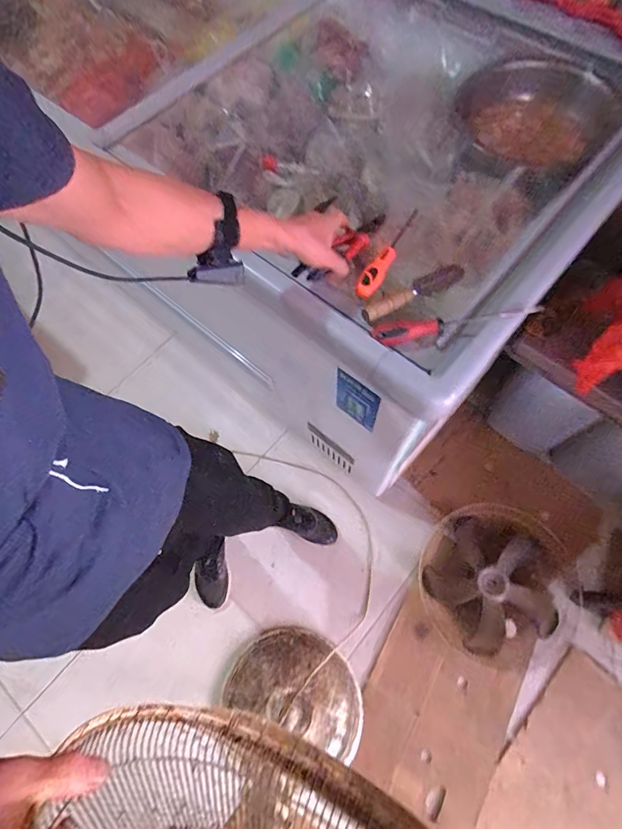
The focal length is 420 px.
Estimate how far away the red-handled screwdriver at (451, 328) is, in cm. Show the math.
Opposite edges: (373, 328), (544, 310)
True size parallel to the image plane ≈ 26.4 cm
Apparent size = √((544 - 373)² + (328 - 310)²) = 172 px
Depth = focal length × true size / apparent size = 420 × 26.4 / 172 = 64.5 cm
